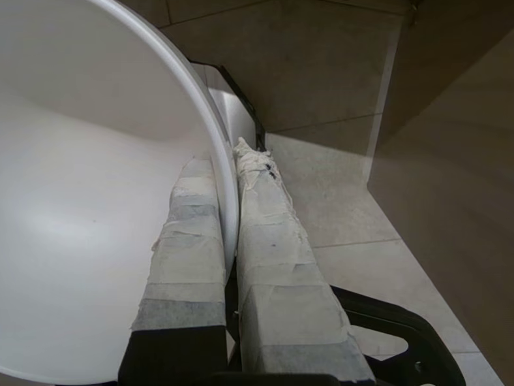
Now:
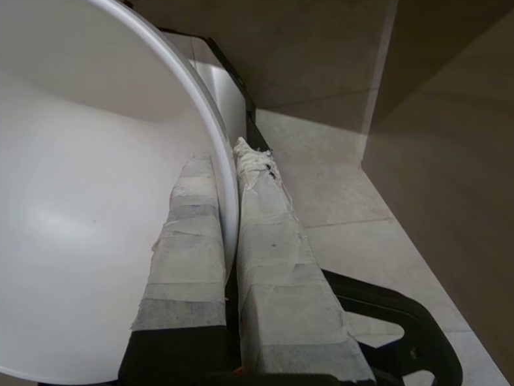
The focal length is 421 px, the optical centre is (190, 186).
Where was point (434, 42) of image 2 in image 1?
[432, 70]
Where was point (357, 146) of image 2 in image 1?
[363, 168]
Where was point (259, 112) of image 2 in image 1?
[268, 135]
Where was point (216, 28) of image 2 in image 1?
[227, 56]
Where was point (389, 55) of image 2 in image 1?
[391, 82]
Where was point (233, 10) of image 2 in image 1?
[243, 39]
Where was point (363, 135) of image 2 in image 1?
[369, 158]
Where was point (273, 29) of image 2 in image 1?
[281, 58]
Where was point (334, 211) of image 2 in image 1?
[342, 231]
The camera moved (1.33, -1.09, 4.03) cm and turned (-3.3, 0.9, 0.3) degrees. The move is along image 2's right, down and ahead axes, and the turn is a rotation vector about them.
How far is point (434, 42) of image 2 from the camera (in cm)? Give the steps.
Same point in image 1: (432, 70)
Lens distortion: small
With the camera's turn undone = (432, 70) rotated by (3.3, -0.9, -0.3) degrees = (427, 43)
Parallax in x = 427 - 434 = -7 px, too small to triangulate
Estimated depth: about 62.1 cm
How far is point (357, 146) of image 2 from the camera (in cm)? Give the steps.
Same point in image 1: (363, 168)
Lens distortion: small
With the camera's turn undone = (363, 168) rotated by (3.3, -0.9, -0.3) degrees = (356, 143)
Parallax in y = 143 - 146 = -3 px, too small to triangulate
Estimated depth: about 104.3 cm
